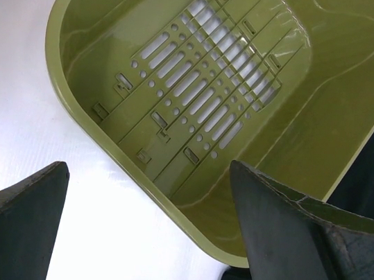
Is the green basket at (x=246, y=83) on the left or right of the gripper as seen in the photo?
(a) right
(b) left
a
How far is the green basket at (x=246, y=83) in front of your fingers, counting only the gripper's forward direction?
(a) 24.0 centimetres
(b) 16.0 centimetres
a
